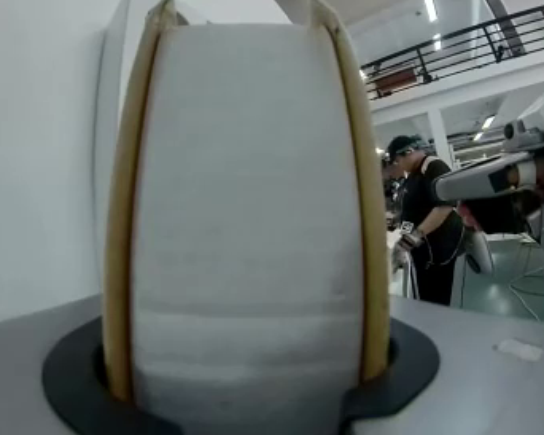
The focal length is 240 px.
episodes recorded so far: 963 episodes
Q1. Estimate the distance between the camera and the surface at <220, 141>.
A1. 7.2 centimetres

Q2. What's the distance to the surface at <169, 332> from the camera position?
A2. 6.7 centimetres

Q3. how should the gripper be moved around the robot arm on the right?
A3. move slowly and keep well clear of the arm so they don't bump into each other.

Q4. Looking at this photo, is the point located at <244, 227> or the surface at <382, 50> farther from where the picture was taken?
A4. the surface at <382, 50>

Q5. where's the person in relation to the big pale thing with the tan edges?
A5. behind it, to the right

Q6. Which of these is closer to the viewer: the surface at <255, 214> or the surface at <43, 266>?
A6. the surface at <255, 214>

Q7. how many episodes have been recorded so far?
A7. 963 episodes have been recorded so far.

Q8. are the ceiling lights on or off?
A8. the ceiling lights are on.

